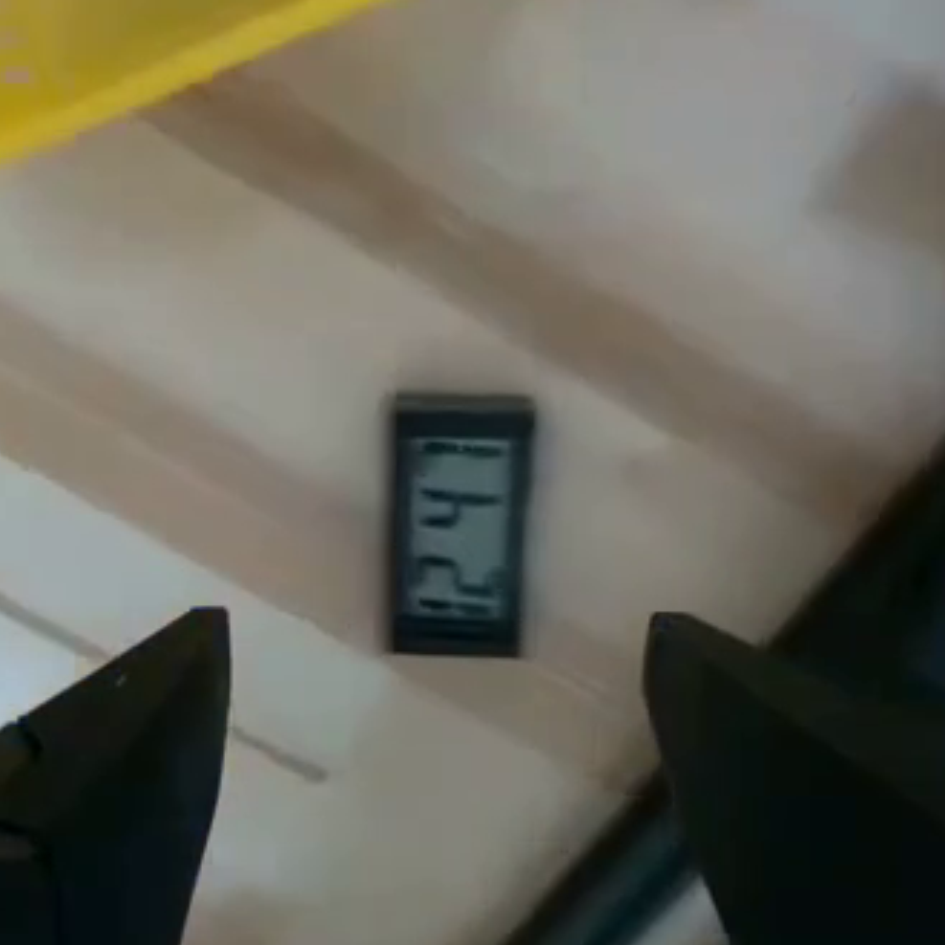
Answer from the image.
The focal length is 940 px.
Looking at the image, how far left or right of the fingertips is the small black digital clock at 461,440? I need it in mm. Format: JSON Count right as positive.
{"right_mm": 15}
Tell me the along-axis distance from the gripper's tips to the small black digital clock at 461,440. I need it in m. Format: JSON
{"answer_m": 0.110}
